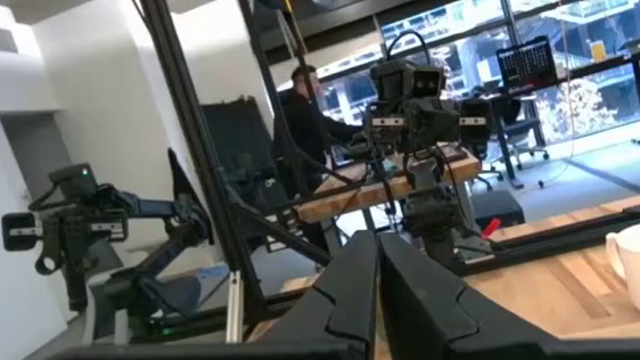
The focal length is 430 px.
am i right that the spot at pixel (33, 65) is further from camera than the spot at pixel (376, 245)
Answer yes or no.
Answer:
Yes
From this vantage point, how far off is the spot at pixel (271, 169)? Give it in m.
Answer:
Approximately 2.25 metres
How do the spot at pixel (29, 355) and the spot at pixel (101, 152) compare, which is closer to the camera?
Answer:
The spot at pixel (29, 355)
I want to know how far the spot at pixel (144, 97) is from the spot at pixel (33, 65). Give it in m.
Answer:
Approximately 1.09 metres
